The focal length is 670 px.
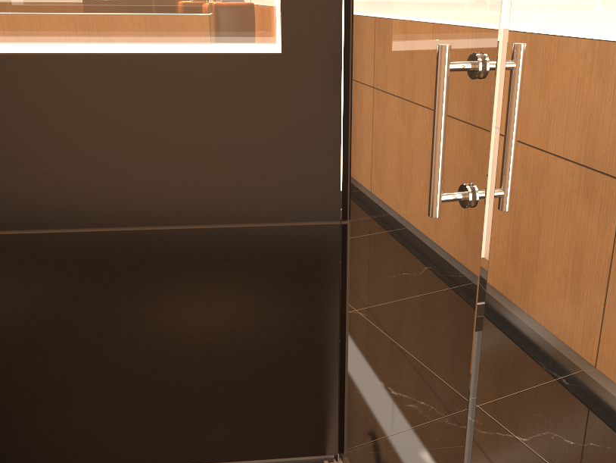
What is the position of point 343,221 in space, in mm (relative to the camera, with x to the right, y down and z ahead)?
(112, -30, 2071)

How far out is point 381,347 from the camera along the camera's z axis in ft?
6.03

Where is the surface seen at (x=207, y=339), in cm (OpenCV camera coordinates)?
(-33, 35, 222)

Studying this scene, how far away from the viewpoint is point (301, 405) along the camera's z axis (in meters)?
2.33

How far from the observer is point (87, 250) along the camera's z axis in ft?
6.84

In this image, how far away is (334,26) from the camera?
1.91m

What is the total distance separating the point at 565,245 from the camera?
2.96 metres

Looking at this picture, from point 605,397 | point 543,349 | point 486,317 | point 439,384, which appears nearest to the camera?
point 439,384

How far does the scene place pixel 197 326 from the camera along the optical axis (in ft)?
7.22

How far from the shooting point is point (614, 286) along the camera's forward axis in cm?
267

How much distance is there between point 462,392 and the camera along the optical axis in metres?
1.37

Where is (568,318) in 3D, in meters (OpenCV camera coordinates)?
(1.18, 0.39, 2.99)

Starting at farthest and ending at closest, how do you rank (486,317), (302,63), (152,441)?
(486,317), (152,441), (302,63)

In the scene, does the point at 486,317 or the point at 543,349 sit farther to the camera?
the point at 486,317

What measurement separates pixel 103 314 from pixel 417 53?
1313mm

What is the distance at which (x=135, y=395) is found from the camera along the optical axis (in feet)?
7.43

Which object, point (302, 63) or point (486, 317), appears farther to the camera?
point (486, 317)

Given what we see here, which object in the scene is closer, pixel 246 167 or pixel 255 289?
pixel 246 167

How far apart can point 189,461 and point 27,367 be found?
63cm

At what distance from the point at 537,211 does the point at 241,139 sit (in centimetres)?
174

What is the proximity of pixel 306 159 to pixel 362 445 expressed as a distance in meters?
0.91

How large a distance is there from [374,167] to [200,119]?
0.56 meters

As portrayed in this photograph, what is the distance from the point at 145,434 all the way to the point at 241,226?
32.1 inches
